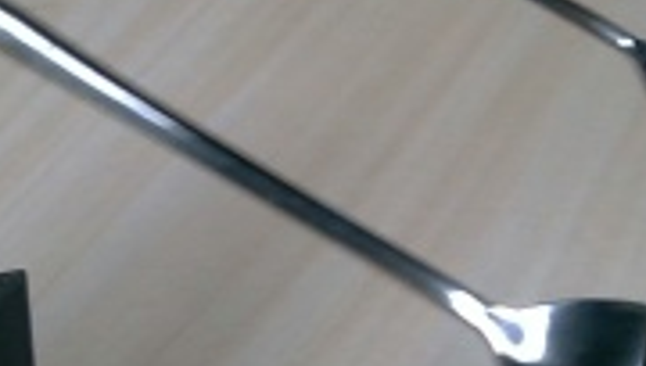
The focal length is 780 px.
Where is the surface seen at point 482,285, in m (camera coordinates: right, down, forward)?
(0.033, 0.022, 0.166)

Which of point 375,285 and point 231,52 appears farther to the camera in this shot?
point 231,52

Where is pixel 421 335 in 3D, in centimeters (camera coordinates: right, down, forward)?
(2.0, 3.1, 15.6)

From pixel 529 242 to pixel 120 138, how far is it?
93 millimetres

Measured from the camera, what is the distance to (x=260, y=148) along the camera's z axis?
0.175 metres

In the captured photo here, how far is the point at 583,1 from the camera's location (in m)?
0.227

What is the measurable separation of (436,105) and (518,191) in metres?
0.029

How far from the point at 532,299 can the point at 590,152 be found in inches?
1.84

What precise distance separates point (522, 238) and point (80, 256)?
0.311 ft

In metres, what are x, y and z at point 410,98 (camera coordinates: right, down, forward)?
(0.021, -0.020, 0.193)

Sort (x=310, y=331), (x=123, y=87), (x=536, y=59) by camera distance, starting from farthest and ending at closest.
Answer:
(x=536, y=59) → (x=123, y=87) → (x=310, y=331)

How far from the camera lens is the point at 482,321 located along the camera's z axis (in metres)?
0.160

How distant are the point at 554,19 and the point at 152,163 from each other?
0.389 feet

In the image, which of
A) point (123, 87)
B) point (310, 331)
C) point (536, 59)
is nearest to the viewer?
point (310, 331)

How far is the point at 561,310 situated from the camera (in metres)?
0.165

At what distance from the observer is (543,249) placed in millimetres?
174

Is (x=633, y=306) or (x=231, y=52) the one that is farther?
(x=231, y=52)

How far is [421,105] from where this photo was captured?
0.192m

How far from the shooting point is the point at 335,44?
0.198 metres

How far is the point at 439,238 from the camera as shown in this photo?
0.559ft

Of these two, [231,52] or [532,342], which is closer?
[532,342]

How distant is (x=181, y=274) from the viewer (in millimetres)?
153

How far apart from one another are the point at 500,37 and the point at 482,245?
66mm
